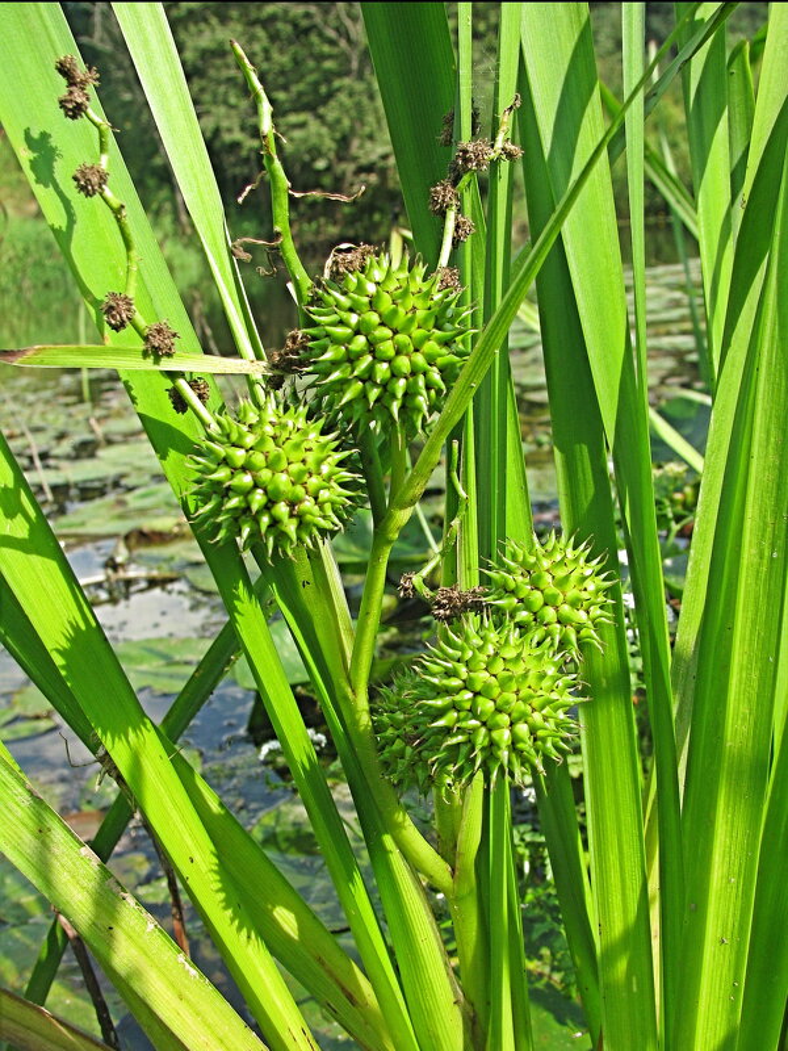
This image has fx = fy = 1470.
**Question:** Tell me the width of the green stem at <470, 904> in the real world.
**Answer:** Roughly 5 millimeters.

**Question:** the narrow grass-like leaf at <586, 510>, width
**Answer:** Roughly 12 millimeters.

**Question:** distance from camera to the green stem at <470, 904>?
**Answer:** Roughly 217 millimeters.

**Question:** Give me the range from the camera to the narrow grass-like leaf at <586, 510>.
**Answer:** Roughly 214 millimeters.

